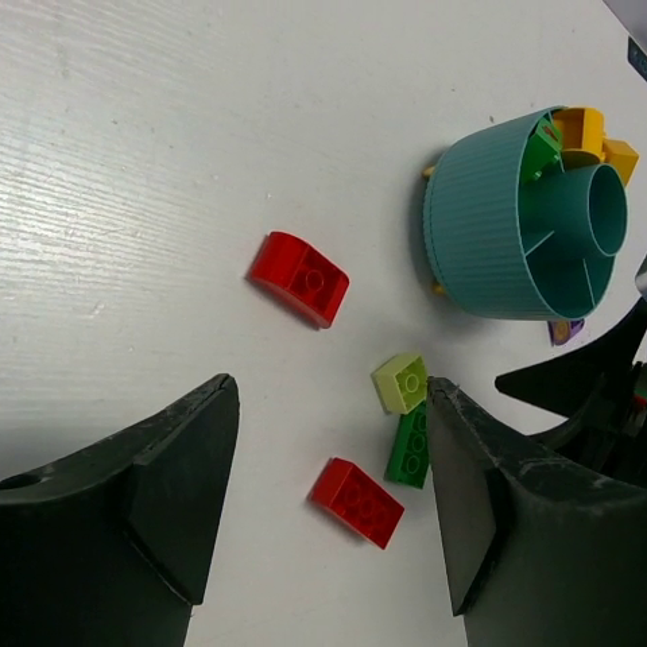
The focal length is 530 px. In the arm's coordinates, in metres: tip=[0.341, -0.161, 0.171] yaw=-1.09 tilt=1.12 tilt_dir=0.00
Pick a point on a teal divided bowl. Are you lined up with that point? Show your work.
Teal divided bowl: at (516, 252)
Where the gripper would land if lowered straight down: (125, 370)
Offset right in the picture ≈ 0.200 m
Offset up in the picture ≈ 0.069 m
Picture right, in the arm's axes = (cos(yaw), sin(yaw)) = (cos(-1.09), sin(-1.09)) = (0.462, -0.887)
Picture up, in the arm's axes = (-sin(yaw), cos(yaw)) = (0.887, 0.462)
Move = offset right * picture right + offset up * picture up = 0.200 * (0.462, -0.887) + 0.069 * (0.887, 0.462) = (0.154, -0.146) m
Target = tip + move = (0.341, -0.161) + (0.154, -0.146) = (0.495, -0.307) m
Length of the move = sqrt(0.154^2 + (-0.146)^2) = 0.212 m
Lined up (within 0.02 m)? 0.212 >= 0.02, so no
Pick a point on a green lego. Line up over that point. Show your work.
Green lego: at (543, 144)
Where the gripper would land if lowered straight down: (125, 370)
Offset right in the picture ≈ 0.216 m
Offset up in the picture ≈ 0.139 m
Picture right, in the arm's axes = (cos(yaw), sin(yaw)) = (cos(-1.09), sin(-1.09)) = (0.462, -0.887)
Picture up, in the arm's axes = (-sin(yaw), cos(yaw)) = (0.887, 0.462)
Move = offset right * picture right + offset up * picture up = 0.216 * (0.462, -0.887) + 0.139 * (0.887, 0.462) = (0.223, -0.127) m
Target = tip + move = (0.341, -0.161) + (0.223, -0.127) = (0.564, -0.288) m
Length of the move = sqrt(0.223^2 + (-0.127)^2) = 0.257 m
Lined up before the move (within 0.02 m)? 0.257 >= 0.02, so no
